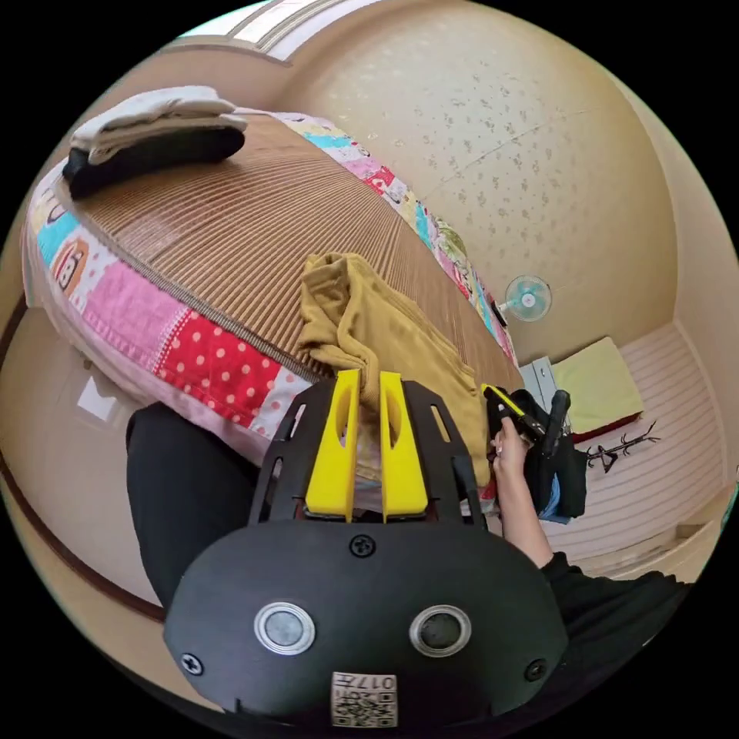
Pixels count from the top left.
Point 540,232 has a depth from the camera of 118 centimetres.
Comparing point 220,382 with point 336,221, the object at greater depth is point 336,221.
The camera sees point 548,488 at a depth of 50 centimetres.
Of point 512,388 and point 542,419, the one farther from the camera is point 512,388.
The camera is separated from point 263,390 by 20 centimetres.
